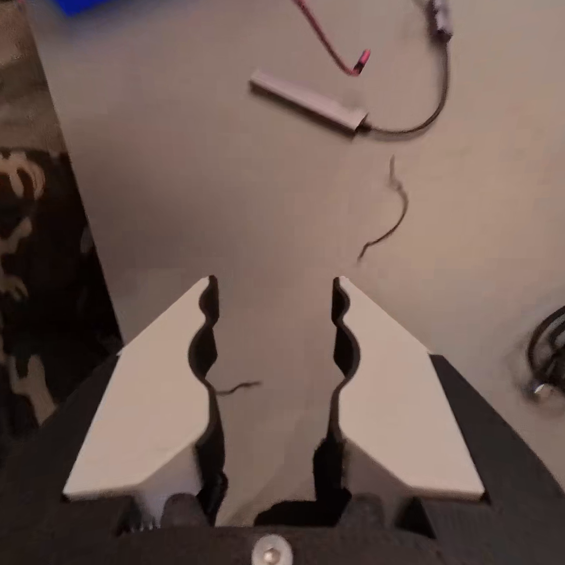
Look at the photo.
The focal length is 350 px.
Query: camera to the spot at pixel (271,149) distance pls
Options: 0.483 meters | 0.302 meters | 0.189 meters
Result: 0.302 meters
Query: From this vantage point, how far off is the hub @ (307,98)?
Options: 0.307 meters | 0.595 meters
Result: 0.307 meters
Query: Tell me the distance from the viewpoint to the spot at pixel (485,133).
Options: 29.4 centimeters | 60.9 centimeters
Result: 29.4 centimeters
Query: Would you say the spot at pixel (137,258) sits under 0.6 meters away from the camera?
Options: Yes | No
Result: Yes
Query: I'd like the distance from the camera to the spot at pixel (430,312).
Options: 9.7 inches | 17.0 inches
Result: 9.7 inches
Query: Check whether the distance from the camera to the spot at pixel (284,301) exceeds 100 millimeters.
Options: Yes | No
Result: Yes
